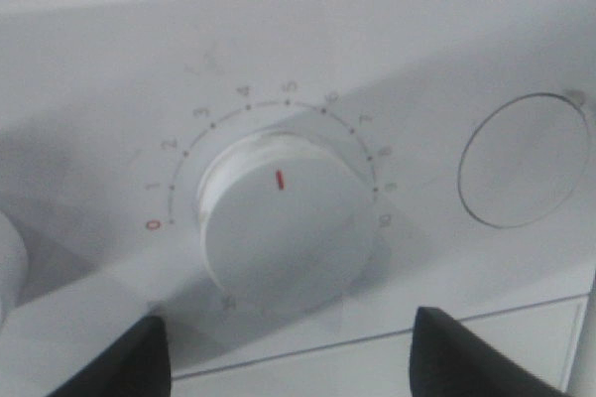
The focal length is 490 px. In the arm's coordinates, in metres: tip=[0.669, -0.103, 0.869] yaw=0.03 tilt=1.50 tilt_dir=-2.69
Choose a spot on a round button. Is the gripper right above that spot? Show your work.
Round button: at (286, 210)
Spot straight below the gripper: (279, 349)
Error right in the picture ≈ -0.007 m
Error up in the picture ≈ 0.040 m
Picture right, in the arm's axes = (cos(yaw), sin(yaw)) = (cos(0.03), sin(0.03)) = (1.000, 0.030)
Picture up, in the arm's axes = (-sin(yaw), cos(yaw)) = (-0.030, 1.000)
Move = error right * picture right + error up * picture up = -0.007 * (1.000, 0.030) + 0.040 * (-0.030, 1.000) = (-0.008, 0.040) m
New position = tip + move = (0.669, -0.103) + (-0.008, 0.040) = (0.661, -0.063) m
Distance to move = sqrt((-0.008)^2 + 0.040^2) = 0.041 m
Lined up (within 0.02 m)? 0.041 >= 0.02, so no
